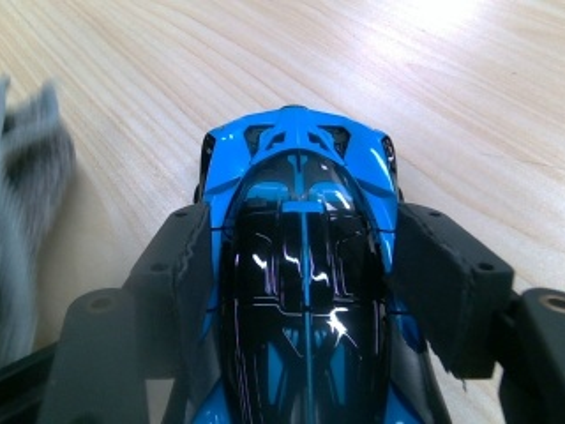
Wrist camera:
real distance the spot at pixel x=535, y=373 to the spot at pixel x=158, y=207: 13 cm.
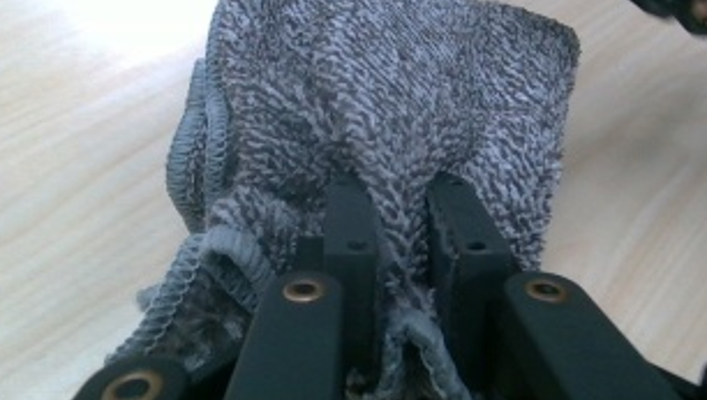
real distance the spot at pixel x=243, y=5 to the spot at pixel x=668, y=119: 20 cm.
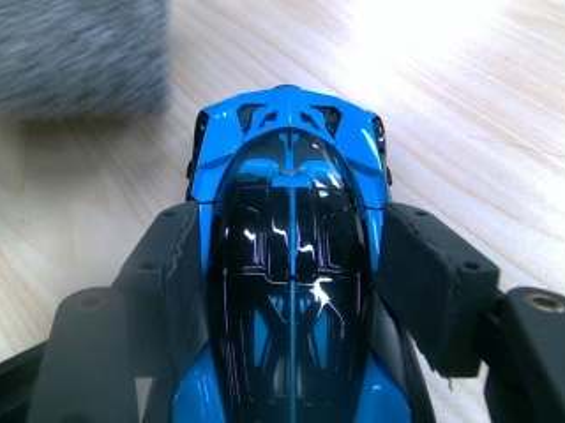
real distance the spot at pixel x=555, y=133 to the spot at pixel x=396, y=97: 7 cm.
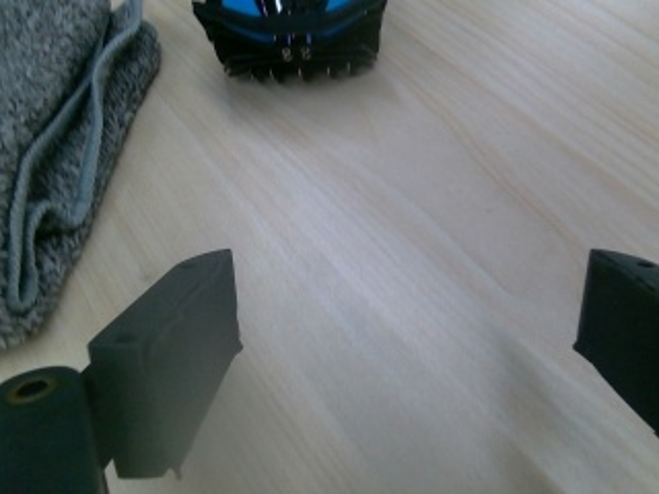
real distance the spot at pixel x=598, y=307 to the spot at pixel x=9, y=371: 15 cm.
